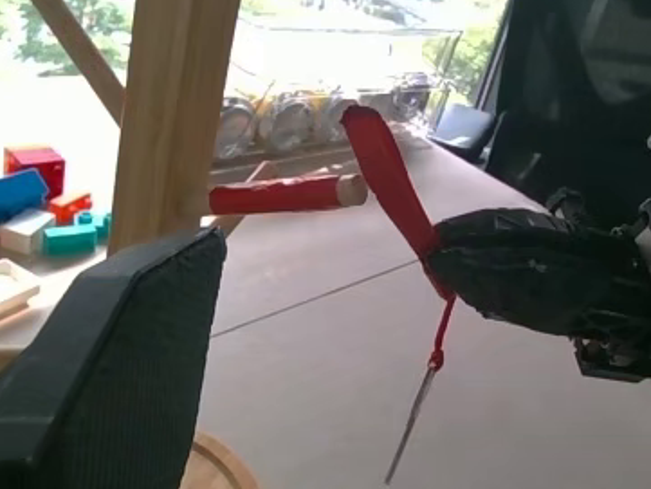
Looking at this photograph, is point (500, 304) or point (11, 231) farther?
point (11, 231)

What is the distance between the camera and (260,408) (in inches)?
15.50

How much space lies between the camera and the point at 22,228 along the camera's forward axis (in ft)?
1.49

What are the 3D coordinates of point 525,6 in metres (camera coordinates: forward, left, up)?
(1.188, -0.347, 0.414)

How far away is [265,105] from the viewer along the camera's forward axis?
0.62 meters

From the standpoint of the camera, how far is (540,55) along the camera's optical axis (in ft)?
4.01

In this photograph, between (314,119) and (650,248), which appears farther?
(314,119)

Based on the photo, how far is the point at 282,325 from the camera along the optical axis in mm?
465

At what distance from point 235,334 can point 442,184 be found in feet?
0.98

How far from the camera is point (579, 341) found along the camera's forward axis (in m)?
0.22

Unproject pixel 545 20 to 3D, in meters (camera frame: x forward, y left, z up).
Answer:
(1.191, -0.383, 0.391)

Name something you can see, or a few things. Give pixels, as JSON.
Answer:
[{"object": "keychain", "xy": [383, 174]}]

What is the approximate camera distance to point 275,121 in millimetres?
636

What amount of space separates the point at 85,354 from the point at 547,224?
0.534ft

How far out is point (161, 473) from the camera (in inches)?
3.16

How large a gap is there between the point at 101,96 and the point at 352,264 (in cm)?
35.1

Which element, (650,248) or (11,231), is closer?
(650,248)
